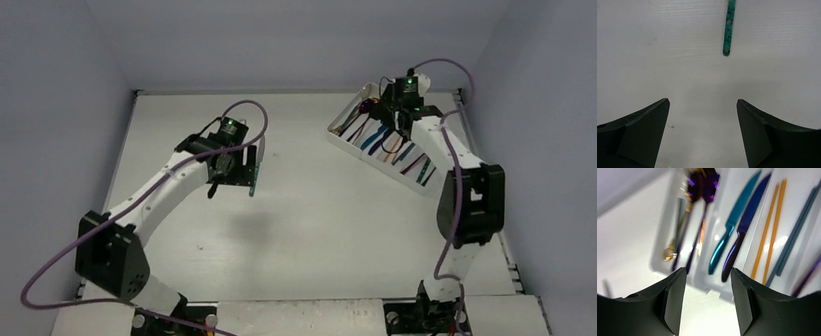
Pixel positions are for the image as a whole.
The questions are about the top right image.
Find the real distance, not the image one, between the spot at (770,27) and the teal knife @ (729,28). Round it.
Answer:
Roughly 3 inches.
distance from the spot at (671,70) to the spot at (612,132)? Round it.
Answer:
Roughly 8 inches in a straight line.
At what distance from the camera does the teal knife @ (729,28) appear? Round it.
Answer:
Somewhere near 9 inches.
